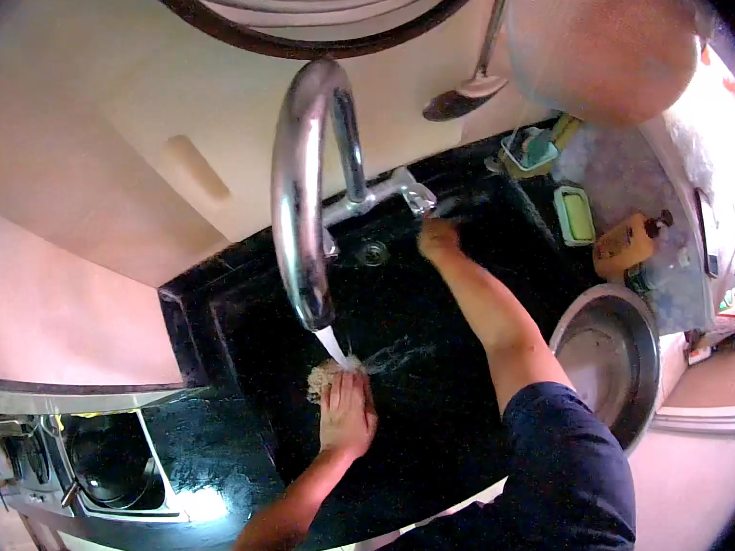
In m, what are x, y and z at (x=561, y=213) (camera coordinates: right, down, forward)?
(0.398, -0.124, 0.499)

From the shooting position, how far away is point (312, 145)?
123 mm

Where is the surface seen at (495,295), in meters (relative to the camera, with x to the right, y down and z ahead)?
(0.177, 0.027, 0.381)

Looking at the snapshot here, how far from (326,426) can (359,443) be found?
0.067 meters

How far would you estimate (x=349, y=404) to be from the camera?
19.09 inches

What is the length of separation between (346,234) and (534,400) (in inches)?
20.80

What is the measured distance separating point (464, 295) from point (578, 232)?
315mm

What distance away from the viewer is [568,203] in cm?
49.7

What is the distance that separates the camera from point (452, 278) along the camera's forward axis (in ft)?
1.502

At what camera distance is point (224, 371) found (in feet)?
1.546

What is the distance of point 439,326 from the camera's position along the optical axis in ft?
1.889

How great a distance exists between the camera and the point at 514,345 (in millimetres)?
308

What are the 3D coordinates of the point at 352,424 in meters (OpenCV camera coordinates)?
(-0.023, 0.256, 0.464)

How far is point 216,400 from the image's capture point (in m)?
0.457

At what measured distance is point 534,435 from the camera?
0.222 metres
